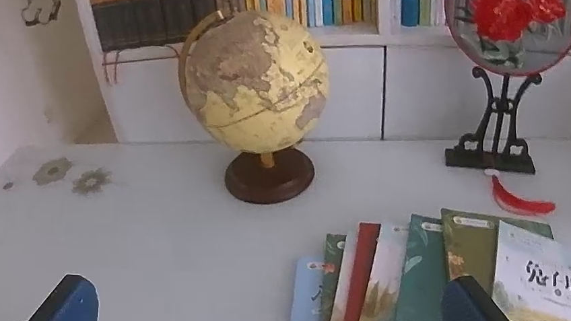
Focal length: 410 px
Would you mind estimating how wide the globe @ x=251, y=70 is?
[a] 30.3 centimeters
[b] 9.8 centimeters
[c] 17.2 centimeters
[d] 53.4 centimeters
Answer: c
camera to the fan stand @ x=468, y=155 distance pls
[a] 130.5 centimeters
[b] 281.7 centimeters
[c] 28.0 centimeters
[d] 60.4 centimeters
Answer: d
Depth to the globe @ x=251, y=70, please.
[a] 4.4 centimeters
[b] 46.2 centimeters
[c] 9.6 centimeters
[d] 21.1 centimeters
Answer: b
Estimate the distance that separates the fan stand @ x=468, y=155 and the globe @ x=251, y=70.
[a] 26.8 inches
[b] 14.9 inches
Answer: b
